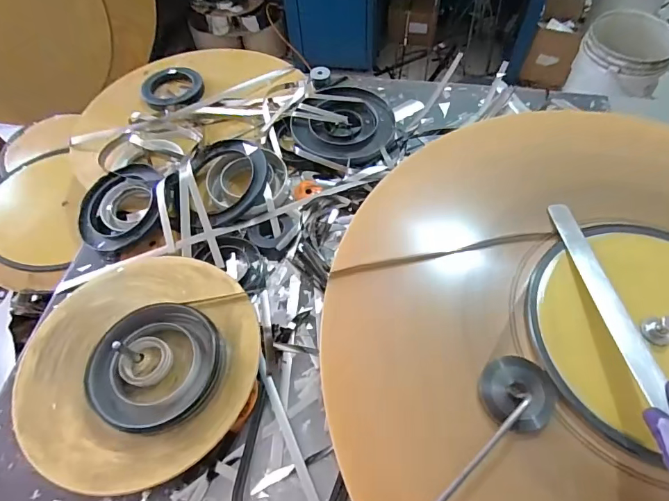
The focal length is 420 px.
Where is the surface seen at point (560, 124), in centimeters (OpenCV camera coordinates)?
(34.6, -19.3, 62.0)

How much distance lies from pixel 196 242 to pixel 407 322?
354 mm

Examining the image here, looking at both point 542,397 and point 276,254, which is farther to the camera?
point 276,254

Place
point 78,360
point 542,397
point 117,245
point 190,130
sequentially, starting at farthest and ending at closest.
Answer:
point 190,130 > point 117,245 > point 78,360 > point 542,397

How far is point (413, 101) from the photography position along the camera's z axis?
0.84 metres

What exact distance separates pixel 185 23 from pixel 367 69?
3.070 ft

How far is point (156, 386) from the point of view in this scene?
1.679 feet

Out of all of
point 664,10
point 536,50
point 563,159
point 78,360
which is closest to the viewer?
point 78,360

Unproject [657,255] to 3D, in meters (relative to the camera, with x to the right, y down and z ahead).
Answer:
(0.422, 0.007, 0.521)

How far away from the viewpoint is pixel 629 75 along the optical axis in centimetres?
142.7

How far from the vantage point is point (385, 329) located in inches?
20.94

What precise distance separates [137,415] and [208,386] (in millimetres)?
81

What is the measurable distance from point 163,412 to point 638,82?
6.127ft

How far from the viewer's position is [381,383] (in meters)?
0.50

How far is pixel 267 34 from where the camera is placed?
6.661 ft

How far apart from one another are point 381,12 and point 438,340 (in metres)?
1.82

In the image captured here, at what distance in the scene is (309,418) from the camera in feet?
1.77

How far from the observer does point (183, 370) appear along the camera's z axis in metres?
0.52

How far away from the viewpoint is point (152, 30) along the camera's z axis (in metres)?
1.79

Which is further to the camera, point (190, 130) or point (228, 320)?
point (190, 130)

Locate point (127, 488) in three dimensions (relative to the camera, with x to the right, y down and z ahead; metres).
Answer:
(-0.221, 0.256, 0.462)

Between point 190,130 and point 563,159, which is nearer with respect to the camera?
point 563,159

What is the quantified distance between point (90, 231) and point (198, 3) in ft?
5.47
